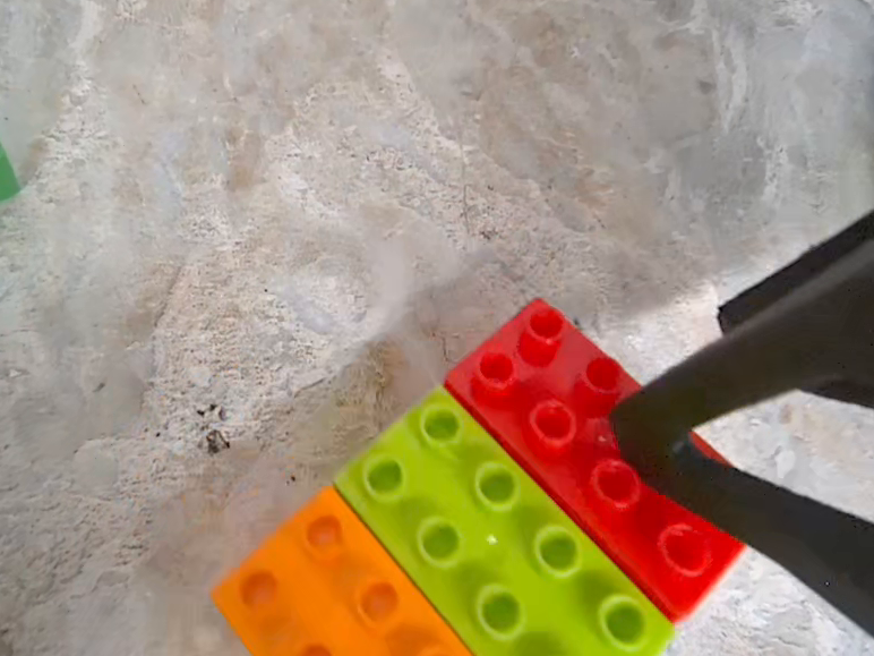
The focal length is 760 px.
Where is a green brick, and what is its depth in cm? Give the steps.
Pixel: (551, 615)
Opposite edges: (446, 620), (565, 515)
Span in the image = sqrt((565 - 446)^2 + (620 - 515)^2) = 159 px
Actual span ≈ 2.9 cm
Depth = focal length * actual span / span in the image = 760 * 2.9 / 159 = 13.9 cm
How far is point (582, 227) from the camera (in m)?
0.21
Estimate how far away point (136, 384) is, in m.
0.17
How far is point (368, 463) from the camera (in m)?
0.15
